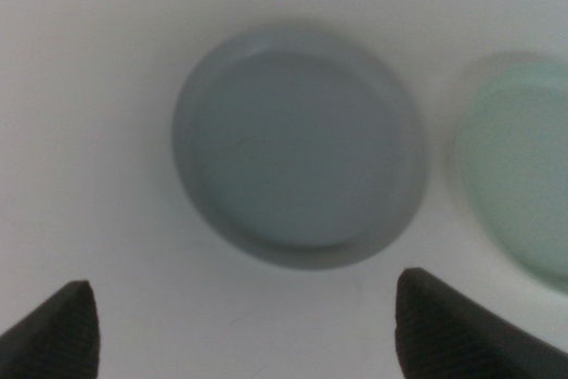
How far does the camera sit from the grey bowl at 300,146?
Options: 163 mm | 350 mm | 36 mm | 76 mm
350 mm
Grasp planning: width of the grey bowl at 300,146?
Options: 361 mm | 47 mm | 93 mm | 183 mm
183 mm
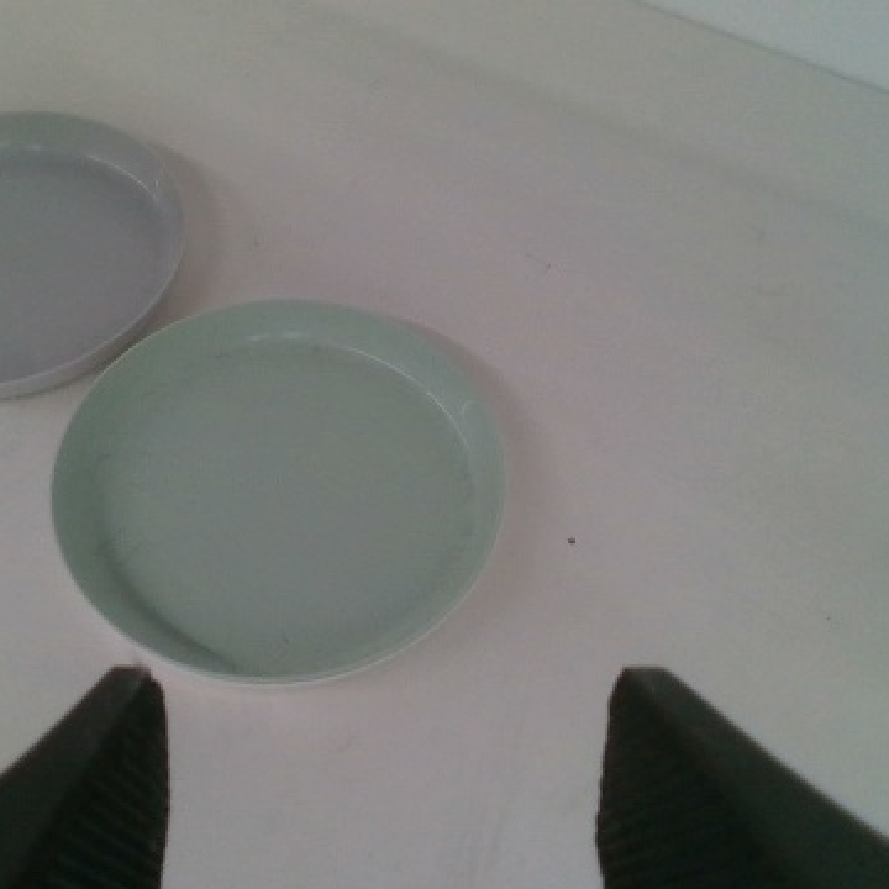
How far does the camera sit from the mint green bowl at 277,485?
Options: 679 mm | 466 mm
466 mm
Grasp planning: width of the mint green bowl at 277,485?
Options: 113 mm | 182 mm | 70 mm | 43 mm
182 mm
